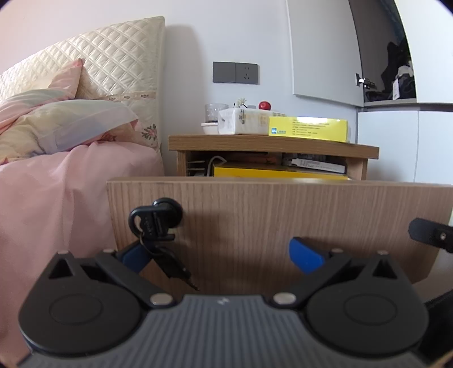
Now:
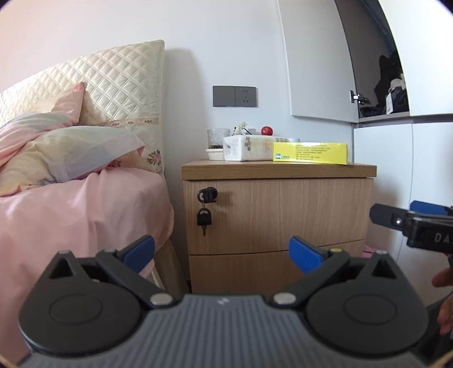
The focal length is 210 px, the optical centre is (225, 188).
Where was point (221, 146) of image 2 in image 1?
[217, 120]
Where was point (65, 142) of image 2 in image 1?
[56, 115]
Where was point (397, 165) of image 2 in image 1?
[401, 153]
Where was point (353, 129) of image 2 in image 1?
[357, 113]
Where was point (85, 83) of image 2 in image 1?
[83, 60]
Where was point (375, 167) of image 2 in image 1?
[377, 149]
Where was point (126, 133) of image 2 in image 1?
[120, 105]
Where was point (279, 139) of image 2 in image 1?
[276, 114]
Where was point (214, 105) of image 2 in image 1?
[214, 81]
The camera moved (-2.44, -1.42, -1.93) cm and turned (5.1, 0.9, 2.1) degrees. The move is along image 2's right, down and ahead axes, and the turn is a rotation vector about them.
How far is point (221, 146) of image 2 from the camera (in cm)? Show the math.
Same point in image 1: (217, 120)
Lens distortion: small
Without the rotation = (217, 120) rotated by (-5.1, -0.9, -2.1) degrees = (212, 140)
Shift in x = 212 - 221 = -9 px, too small to triangulate
Depth ≈ 65.5 cm
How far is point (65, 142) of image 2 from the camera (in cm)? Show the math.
Same point in image 1: (56, 115)
Lens distortion: too large to triangulate
Depth ≈ 30.5 cm
